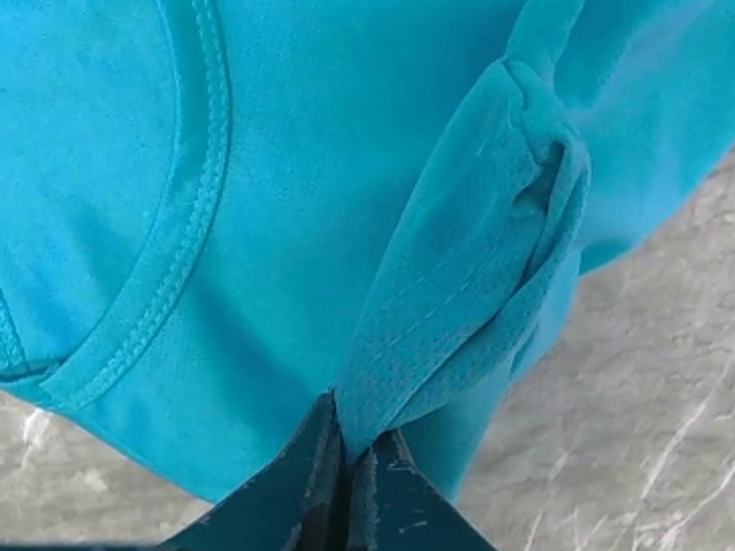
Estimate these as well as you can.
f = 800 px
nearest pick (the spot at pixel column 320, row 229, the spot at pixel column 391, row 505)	The spot at pixel column 391, row 505.
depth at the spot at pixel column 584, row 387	253 millimetres.
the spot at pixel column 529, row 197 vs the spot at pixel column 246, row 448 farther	The spot at pixel column 246, row 448.
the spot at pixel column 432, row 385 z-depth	133 millimetres.
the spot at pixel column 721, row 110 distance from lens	219 millimetres.
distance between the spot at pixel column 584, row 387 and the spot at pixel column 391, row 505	175 millimetres.
